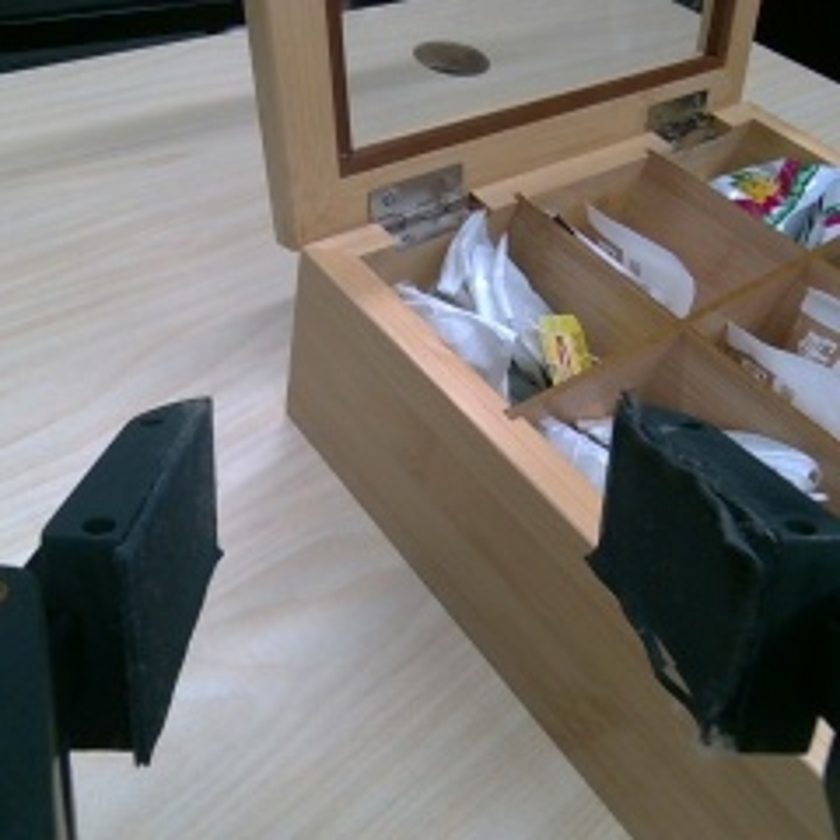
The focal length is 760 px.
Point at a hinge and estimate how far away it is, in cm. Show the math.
Position in the image: (418, 208)
Opposite edges: (412, 181), (431, 237)
Size in pixels = √((431 - 412)² + (237 - 181)²) = 59 px
Actual size ≈ 1.9 cm
Depth = focal length × actual size / size in pixels = 760 × 1.9 / 59 = 24.5 cm
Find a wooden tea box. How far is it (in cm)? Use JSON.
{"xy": [418, 127], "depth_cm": 23.7}
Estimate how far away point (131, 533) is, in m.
0.070
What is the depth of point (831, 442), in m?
0.194
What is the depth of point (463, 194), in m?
0.249
